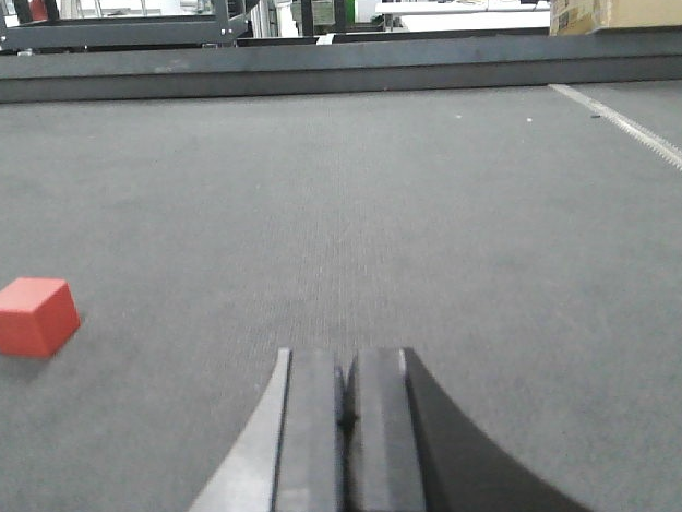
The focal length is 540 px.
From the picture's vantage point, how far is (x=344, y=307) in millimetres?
376

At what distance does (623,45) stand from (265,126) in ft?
2.025

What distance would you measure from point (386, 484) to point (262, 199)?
0.484 metres

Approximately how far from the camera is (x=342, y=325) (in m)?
0.358

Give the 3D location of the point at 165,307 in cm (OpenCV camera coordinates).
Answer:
(-12.4, 3.6, 38.4)

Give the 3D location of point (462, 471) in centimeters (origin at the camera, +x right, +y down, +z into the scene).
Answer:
(1.7, 3.0, 7.7)

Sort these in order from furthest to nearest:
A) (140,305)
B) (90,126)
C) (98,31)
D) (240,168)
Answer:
(98,31), (90,126), (240,168), (140,305)

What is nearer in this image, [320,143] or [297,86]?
[320,143]

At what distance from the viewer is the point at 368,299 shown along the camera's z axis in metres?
0.383

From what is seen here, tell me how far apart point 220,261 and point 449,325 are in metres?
0.192

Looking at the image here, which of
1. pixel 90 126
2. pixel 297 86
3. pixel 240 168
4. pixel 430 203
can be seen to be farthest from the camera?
pixel 297 86

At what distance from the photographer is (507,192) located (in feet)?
1.772

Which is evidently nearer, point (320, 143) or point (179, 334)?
point (179, 334)

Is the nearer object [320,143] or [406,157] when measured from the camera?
[406,157]

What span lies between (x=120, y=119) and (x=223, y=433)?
2.243ft

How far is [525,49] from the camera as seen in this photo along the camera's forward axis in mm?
900

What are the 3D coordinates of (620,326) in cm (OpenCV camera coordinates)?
(17.8, 4.5, 34.9)

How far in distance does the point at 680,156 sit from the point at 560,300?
35.5 cm

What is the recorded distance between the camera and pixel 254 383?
0.313m

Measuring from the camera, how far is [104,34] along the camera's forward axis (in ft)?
4.746

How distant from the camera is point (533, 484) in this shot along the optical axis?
0.246 ft

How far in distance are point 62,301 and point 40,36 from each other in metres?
1.445

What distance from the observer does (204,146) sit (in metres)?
0.704
